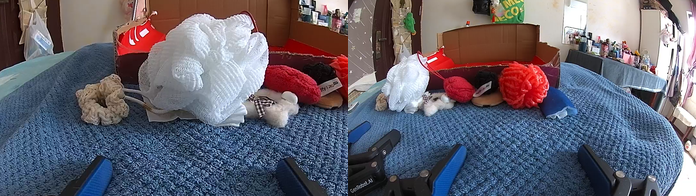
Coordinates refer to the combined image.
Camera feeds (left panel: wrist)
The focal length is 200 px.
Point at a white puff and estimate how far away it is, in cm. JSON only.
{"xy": [204, 67], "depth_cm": 12.6}
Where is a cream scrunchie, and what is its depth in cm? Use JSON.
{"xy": [103, 101], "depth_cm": 16.0}
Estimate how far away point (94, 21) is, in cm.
132.5
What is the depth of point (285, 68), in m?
0.184
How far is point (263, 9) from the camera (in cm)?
42.4
